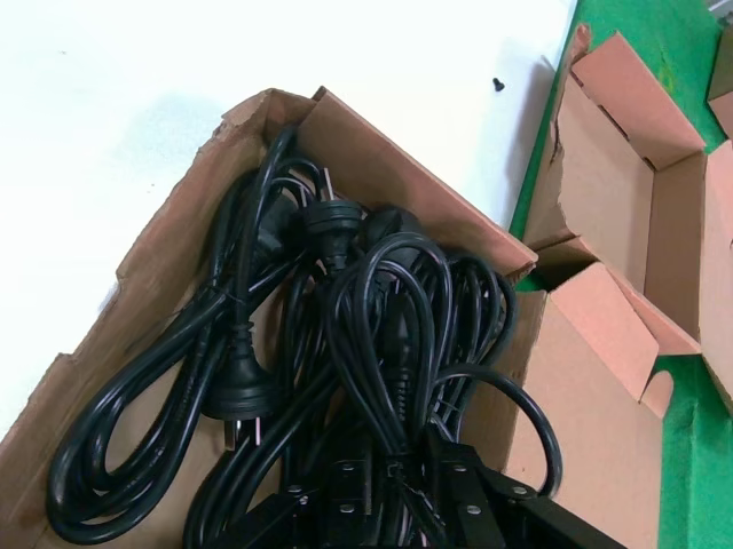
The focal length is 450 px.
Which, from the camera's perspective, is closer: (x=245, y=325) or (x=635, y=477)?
(x=245, y=325)

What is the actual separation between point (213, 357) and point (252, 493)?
6.6 centimetres

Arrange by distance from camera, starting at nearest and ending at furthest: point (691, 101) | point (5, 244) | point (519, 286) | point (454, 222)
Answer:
point (5, 244) → point (454, 222) → point (519, 286) → point (691, 101)

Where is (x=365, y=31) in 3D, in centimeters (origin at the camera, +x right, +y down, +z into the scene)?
(-0.2, -18.5, 33.4)

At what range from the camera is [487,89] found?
394mm

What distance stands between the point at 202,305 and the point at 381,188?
0.413 feet

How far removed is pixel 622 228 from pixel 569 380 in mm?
217

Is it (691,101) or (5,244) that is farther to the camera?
(691,101)

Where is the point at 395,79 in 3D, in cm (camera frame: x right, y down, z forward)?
(2.0, -15.0, 33.9)

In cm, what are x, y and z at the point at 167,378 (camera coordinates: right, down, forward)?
(-9.5, 4.7, 21.0)

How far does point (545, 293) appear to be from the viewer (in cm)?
30.0

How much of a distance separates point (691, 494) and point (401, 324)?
1.349 feet

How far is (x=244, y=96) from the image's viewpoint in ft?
0.88

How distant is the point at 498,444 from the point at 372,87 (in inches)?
10.03

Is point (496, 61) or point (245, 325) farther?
point (496, 61)

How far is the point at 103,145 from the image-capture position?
0.727 feet

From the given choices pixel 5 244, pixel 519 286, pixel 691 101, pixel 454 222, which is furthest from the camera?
pixel 691 101

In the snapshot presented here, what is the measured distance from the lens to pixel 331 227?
0.22 m

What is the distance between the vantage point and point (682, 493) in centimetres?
40.3

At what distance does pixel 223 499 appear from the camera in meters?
0.20

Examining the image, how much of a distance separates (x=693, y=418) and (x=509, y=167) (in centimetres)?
31.0

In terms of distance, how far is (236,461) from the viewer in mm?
207

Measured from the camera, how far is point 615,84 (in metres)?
0.45
